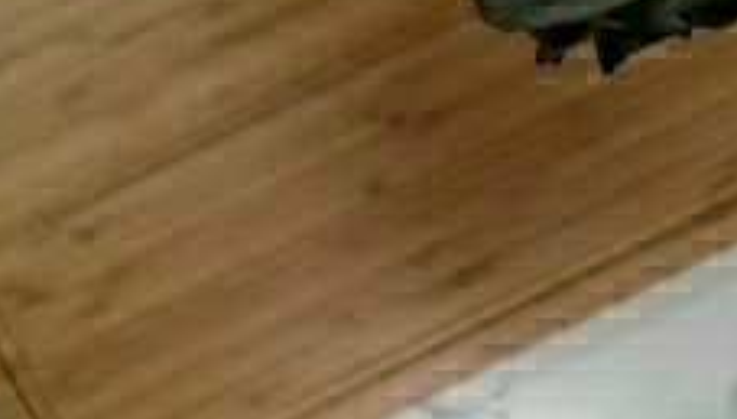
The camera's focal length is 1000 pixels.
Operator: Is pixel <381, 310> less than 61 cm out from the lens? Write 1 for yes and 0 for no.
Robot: 1
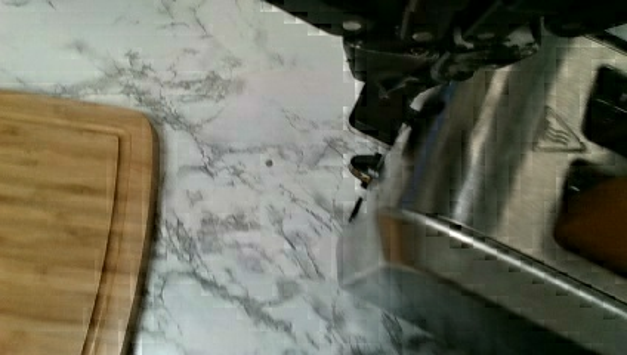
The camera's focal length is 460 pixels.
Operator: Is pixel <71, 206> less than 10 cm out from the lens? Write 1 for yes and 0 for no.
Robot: 0
